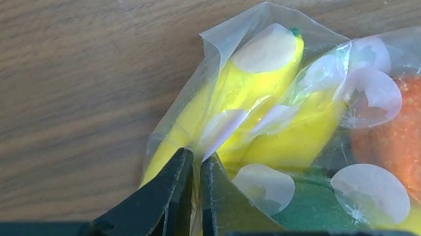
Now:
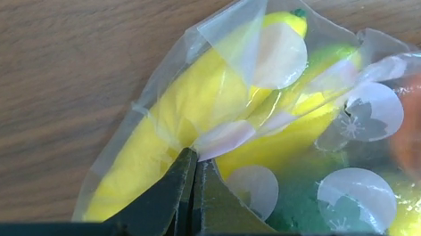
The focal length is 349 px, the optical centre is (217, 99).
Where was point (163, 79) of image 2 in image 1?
[196, 73]
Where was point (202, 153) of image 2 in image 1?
moved
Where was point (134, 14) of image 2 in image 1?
[169, 11]
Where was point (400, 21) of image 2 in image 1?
out of view
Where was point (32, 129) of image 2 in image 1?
[68, 123]
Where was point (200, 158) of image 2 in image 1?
moved
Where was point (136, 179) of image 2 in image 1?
hidden
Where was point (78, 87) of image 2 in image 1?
[113, 81]
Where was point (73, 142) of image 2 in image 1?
[107, 135]
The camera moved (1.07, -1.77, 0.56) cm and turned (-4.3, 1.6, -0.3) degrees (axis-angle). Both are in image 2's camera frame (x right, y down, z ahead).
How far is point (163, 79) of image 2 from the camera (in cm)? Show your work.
In image 1: (196, 73)
Lens distortion: small
Corrected for the turn = (196, 73) rotated by (4.3, -1.6, 0.3) degrees = (186, 46)
Shift in y = 46 - 79 = -33 px
Pixels from centre = 46 - 99 = -53 px
Depth = (focal length × move down - pixels from centre × move ahead) / shift = (349 × (-1.77) - (-53) × 0.56) / (-33) = (-617.73 - (-29.68)) / (-33) = -588.05 / (-33) = 17.8 cm
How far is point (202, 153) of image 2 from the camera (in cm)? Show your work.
In image 1: it moved, so can't triangulate
Depth by eye ≈ 13.8 cm
